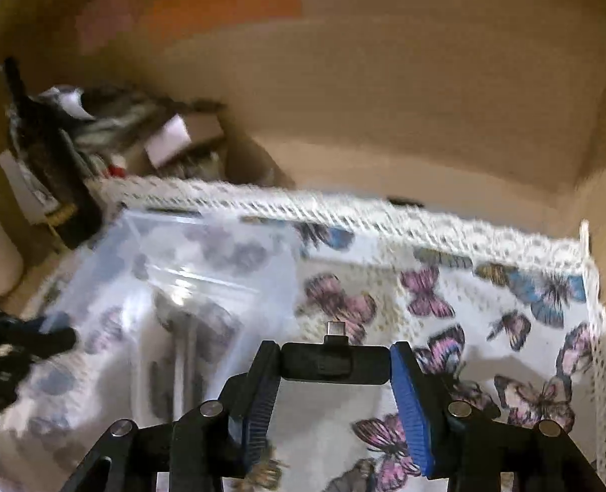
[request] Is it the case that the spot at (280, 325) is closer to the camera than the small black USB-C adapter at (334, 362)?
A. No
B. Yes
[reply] A. No
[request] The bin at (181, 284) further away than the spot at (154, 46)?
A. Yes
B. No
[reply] B. No
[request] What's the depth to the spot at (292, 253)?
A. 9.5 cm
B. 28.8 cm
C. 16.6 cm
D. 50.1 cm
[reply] B. 28.8 cm
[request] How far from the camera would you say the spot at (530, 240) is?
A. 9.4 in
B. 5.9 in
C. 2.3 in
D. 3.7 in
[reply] A. 9.4 in
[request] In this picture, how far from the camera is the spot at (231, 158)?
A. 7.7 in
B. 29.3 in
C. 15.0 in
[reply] C. 15.0 in
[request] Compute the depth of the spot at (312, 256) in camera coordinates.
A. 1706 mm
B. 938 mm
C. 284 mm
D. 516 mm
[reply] C. 284 mm
